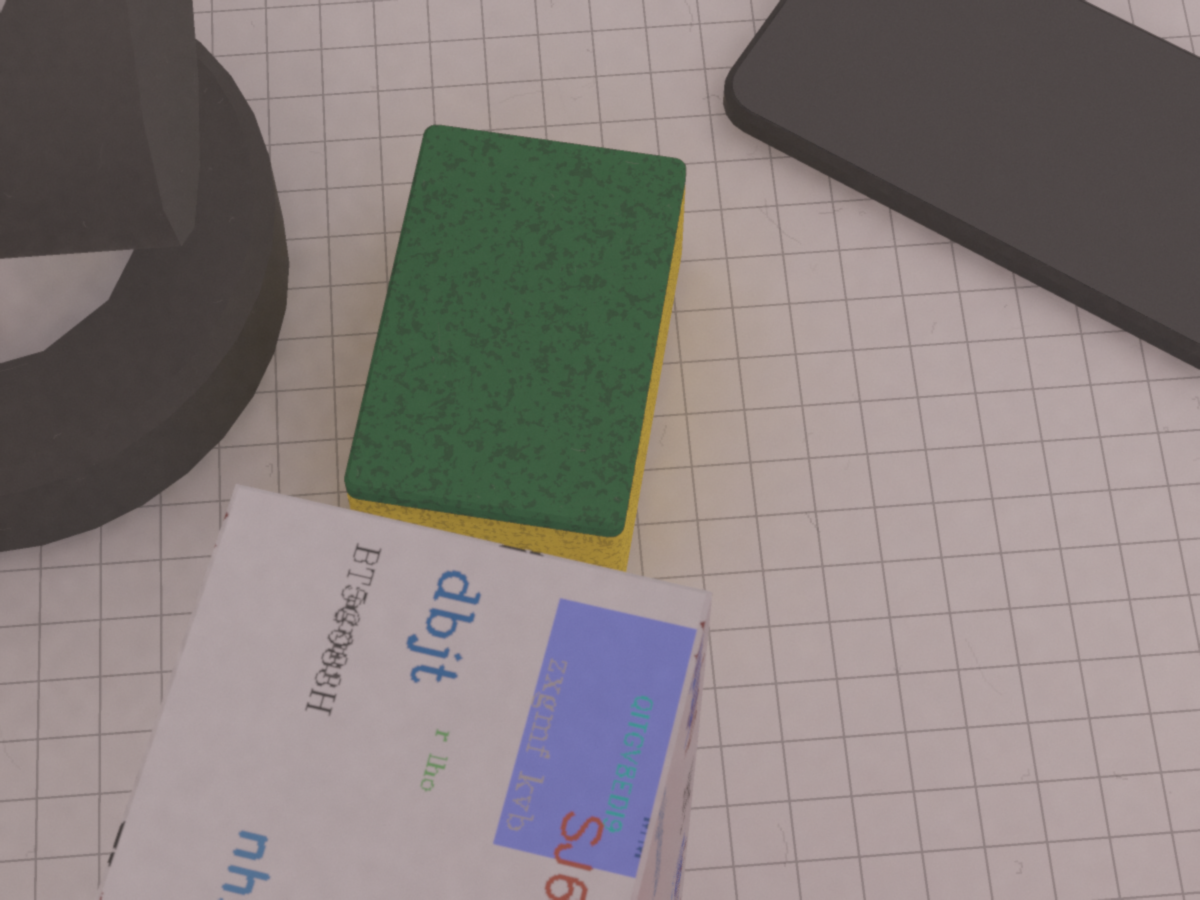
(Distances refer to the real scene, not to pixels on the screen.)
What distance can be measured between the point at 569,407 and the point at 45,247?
112 millimetres

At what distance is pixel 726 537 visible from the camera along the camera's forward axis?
546 mm

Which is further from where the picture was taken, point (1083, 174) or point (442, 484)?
point (1083, 174)

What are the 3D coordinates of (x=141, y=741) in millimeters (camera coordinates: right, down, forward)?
(-95, 60, 526)

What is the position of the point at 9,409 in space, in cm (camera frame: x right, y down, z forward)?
(-12.1, -0.8, 52.0)

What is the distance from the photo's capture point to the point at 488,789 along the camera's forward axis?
0.337 m

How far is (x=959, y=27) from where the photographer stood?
0.592m

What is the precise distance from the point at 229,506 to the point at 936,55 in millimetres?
285

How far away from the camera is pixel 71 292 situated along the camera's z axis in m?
0.518

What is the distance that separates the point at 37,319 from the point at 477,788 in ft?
0.707

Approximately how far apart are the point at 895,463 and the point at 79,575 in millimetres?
177

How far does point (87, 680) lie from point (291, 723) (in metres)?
0.202

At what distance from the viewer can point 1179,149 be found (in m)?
0.578

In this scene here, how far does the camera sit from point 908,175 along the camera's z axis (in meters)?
0.575

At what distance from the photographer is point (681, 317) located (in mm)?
569

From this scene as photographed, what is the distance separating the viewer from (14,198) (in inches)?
17.53

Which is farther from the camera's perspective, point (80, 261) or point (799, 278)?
point (799, 278)

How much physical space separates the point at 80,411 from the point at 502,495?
3.51 inches

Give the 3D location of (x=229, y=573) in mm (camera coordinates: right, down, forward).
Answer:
(-51, 17, 351)

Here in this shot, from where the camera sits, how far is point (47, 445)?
0.517 meters
